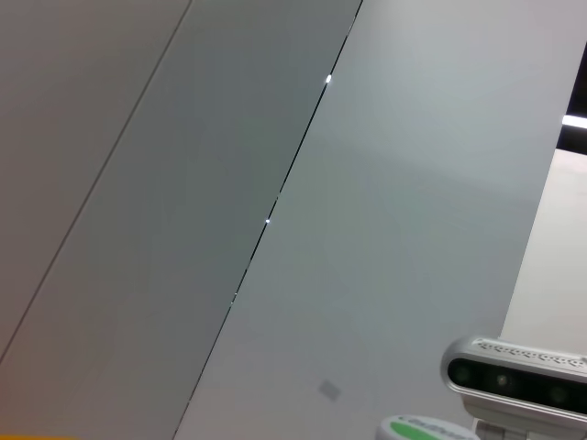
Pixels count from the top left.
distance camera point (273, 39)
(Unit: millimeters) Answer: ~785mm.
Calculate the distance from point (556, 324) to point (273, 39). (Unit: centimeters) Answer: ~213.2cm.
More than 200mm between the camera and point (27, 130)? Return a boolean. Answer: True
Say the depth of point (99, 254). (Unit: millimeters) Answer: ~583mm.
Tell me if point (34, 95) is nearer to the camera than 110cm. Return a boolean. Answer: True
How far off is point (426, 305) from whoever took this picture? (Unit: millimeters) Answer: ~854mm.
